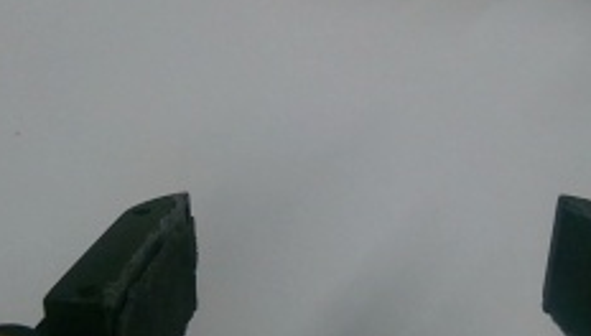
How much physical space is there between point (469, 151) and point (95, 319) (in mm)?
184

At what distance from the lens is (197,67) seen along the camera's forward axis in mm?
241

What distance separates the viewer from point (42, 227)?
7.47 inches

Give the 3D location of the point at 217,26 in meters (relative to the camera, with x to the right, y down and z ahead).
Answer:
(-0.035, -0.064, 0.257)

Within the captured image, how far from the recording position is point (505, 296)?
18.5cm

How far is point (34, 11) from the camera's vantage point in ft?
0.84

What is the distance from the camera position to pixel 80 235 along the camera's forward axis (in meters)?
0.19

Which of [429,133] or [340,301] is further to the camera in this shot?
[429,133]

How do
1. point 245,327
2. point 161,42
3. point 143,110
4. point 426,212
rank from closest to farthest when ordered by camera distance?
point 245,327, point 426,212, point 143,110, point 161,42

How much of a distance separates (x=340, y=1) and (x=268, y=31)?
0.141ft

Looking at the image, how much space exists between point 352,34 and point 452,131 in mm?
69

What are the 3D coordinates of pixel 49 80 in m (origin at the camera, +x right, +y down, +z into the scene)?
(-0.100, -0.036, 0.231)

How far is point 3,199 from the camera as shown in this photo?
19.6cm

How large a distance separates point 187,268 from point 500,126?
17.8 cm

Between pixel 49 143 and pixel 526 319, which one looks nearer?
pixel 526 319

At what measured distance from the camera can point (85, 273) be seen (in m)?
0.07

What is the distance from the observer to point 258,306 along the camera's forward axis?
0.582 ft

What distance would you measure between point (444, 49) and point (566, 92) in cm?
5.9

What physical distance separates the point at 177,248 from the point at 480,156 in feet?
0.53

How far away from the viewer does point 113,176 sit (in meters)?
0.20

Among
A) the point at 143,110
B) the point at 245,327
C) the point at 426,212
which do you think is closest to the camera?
the point at 245,327

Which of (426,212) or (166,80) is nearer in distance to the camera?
(426,212)

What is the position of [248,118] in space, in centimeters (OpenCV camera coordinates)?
(-1.9, -2.0, 22.5)
